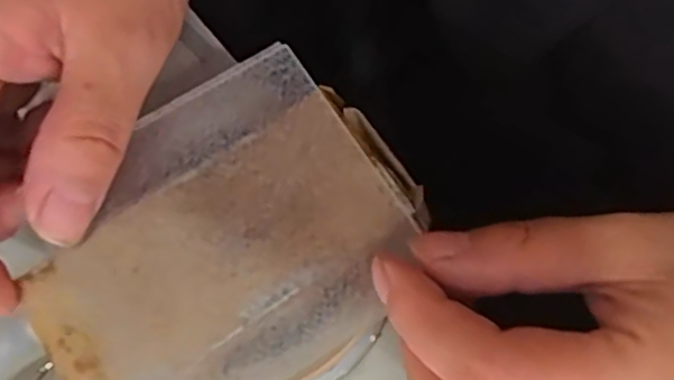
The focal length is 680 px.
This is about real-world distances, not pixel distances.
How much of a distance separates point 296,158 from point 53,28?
0.237 feet

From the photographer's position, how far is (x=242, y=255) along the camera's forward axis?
0.20 m

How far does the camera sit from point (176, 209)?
0.20 m

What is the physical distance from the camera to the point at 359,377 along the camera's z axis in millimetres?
225

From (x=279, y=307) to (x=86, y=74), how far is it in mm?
82

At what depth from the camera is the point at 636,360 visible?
14.4 cm

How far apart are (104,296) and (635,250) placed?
0.478 feet

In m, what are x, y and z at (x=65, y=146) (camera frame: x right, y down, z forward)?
(-0.071, -0.011, 0.189)

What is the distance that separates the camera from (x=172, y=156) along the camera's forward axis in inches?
8.21

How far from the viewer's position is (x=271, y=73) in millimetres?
216

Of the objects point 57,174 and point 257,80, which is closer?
point 57,174

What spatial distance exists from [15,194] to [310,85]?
9.2cm

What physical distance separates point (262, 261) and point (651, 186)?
119 millimetres

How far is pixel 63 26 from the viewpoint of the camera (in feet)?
0.63

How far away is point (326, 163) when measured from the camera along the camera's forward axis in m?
0.20

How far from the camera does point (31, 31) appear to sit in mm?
188

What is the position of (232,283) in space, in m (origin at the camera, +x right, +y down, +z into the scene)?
(-0.028, 0.027, 0.193)

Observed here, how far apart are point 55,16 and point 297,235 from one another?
85mm

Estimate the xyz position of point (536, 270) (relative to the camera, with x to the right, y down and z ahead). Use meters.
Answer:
(0.053, 0.021, 0.173)
